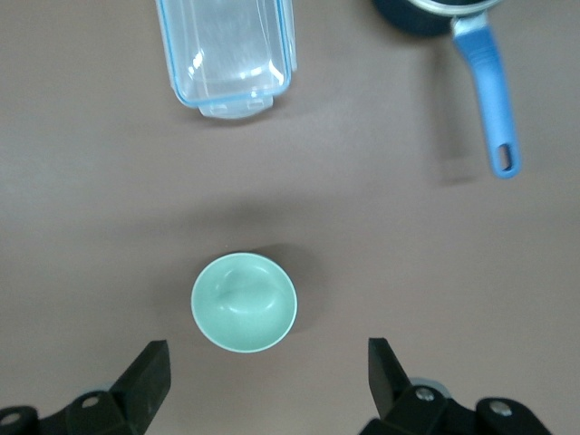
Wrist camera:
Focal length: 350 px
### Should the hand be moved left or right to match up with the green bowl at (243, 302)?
left

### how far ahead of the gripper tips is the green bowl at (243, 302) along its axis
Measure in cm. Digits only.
31.5

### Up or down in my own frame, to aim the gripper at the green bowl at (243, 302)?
down

